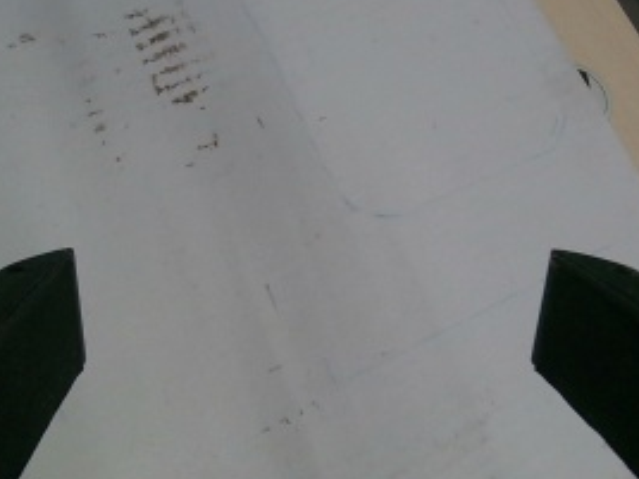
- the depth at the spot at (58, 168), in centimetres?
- roughly 27.8 cm
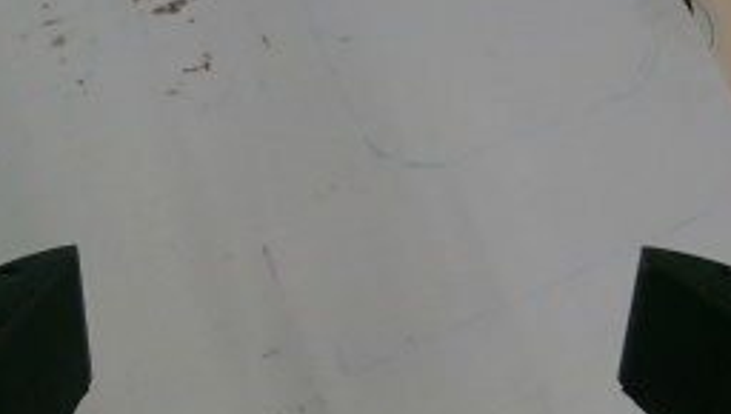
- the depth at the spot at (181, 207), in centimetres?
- roughly 26.6 cm
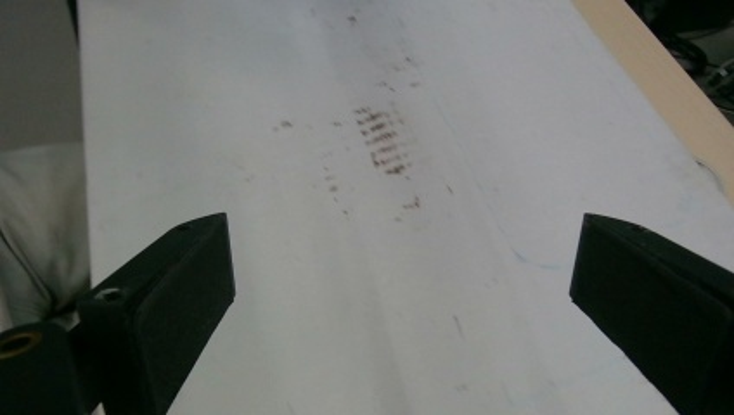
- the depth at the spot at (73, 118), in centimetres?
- roughly 106.1 cm
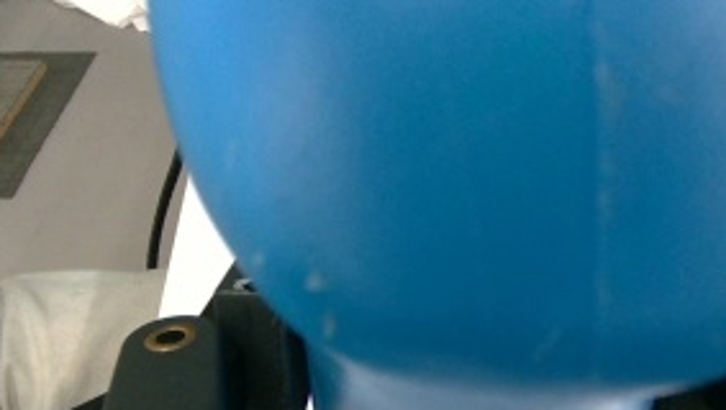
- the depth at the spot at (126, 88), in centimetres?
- roughly 156.8 cm
